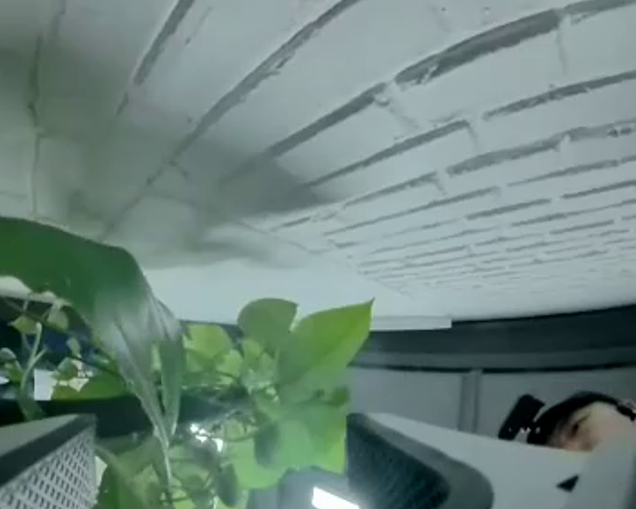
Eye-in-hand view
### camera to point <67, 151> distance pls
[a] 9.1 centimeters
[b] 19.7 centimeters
[b]

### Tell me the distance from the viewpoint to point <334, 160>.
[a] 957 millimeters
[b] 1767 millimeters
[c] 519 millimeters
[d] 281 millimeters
[d]

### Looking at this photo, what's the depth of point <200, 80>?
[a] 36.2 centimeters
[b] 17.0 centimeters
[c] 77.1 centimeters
[b]

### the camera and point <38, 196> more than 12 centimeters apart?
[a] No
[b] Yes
[b]

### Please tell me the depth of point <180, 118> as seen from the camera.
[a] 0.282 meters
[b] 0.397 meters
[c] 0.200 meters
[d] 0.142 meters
[c]

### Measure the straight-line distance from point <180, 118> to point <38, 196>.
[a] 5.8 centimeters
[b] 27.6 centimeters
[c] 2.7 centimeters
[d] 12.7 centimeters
[b]

